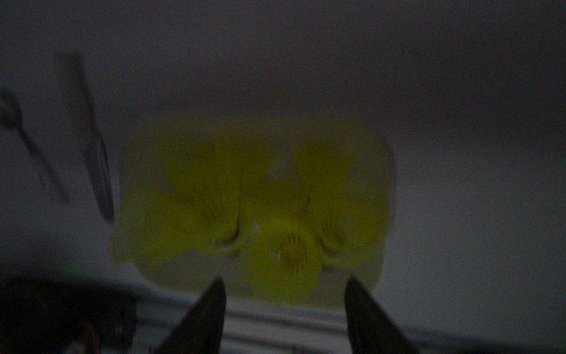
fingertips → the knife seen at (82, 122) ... 31.1 centimeters
